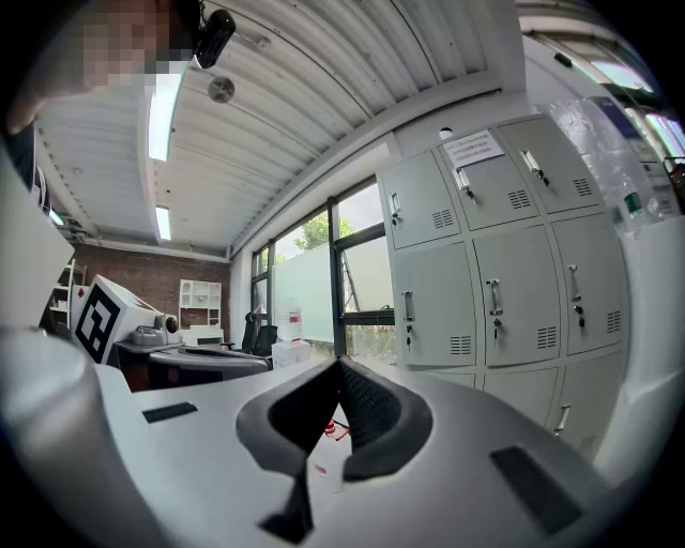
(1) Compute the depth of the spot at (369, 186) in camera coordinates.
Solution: around 67.5 inches
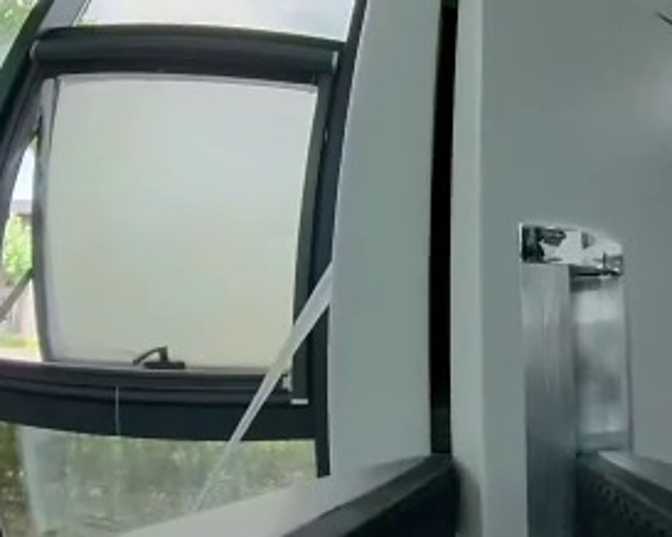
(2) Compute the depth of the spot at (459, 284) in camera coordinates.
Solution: around 4.0 inches
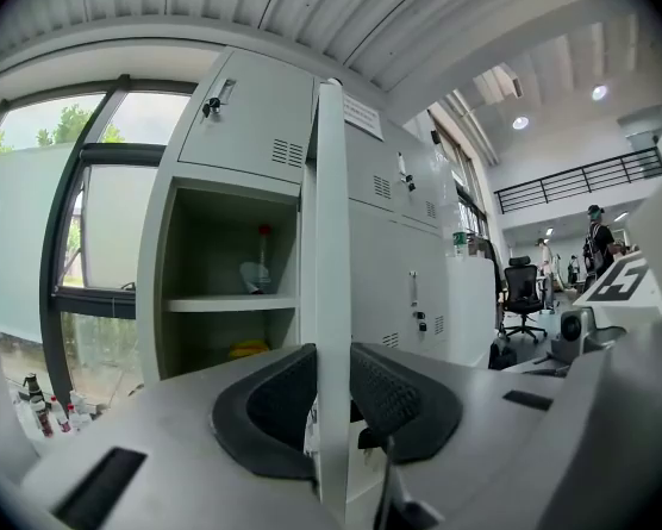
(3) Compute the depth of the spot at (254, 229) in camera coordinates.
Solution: around 23.8 inches
